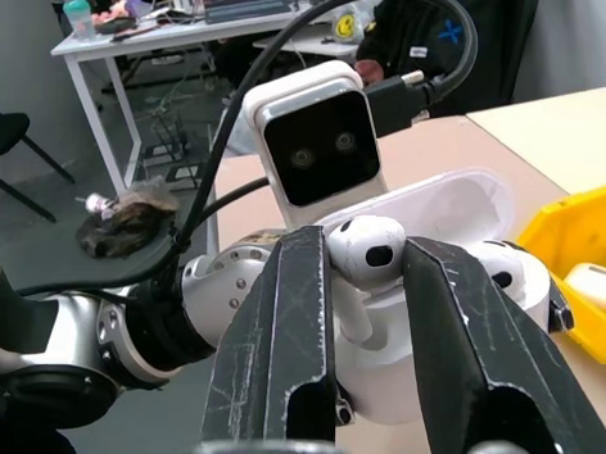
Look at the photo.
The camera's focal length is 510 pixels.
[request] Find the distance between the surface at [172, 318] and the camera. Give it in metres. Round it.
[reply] Maybe 0.29 m.
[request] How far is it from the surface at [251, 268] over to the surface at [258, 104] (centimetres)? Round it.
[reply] The distance is about 10 cm.
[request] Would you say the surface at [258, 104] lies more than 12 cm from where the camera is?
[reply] yes
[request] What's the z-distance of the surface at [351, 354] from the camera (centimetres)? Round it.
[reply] About 12 cm from the camera.
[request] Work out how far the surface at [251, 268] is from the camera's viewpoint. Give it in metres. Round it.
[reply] 0.26 m.
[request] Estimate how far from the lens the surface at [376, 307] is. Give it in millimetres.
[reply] 116 mm or so.
